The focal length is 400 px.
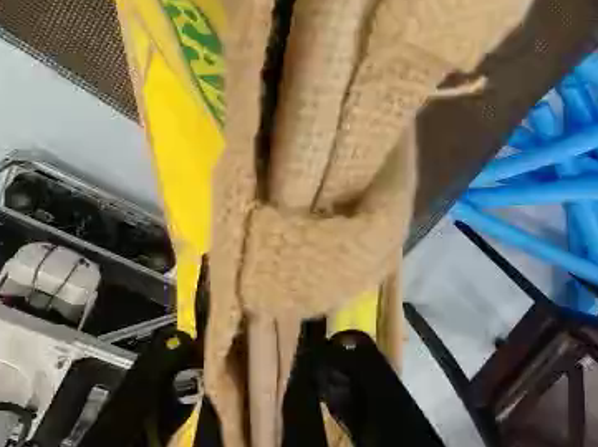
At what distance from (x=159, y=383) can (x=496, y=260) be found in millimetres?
1213

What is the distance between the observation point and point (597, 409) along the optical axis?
3.570 feet

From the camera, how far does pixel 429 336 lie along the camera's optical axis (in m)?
1.341

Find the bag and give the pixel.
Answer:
[335, 259]

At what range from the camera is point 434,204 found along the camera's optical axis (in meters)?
0.521

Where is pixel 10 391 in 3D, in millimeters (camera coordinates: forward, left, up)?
(615, 455, -265)

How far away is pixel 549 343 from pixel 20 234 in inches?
47.39

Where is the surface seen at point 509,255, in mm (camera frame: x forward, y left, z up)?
(1469, -722, -102)

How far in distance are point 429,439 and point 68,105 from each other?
1.151 m

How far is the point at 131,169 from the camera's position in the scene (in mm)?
1097

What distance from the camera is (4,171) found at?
0.932 metres

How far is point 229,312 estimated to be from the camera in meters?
0.114

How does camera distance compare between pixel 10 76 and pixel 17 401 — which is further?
pixel 10 76

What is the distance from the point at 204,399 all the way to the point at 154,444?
0.075ft

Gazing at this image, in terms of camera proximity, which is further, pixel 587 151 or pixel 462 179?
pixel 587 151

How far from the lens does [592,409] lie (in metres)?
1.085

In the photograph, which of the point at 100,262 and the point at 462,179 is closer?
the point at 462,179

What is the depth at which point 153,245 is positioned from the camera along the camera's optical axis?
108.9 cm
